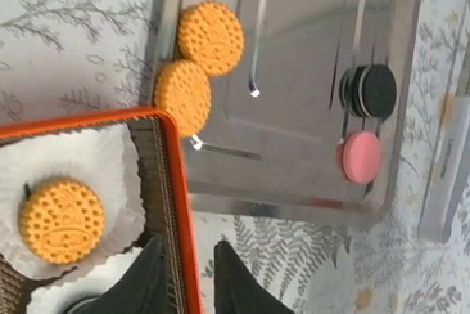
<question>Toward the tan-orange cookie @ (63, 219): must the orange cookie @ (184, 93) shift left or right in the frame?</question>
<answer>left</answer>
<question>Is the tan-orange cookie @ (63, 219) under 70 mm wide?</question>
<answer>yes</answer>
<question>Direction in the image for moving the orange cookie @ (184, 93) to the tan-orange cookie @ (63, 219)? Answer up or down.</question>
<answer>down</answer>
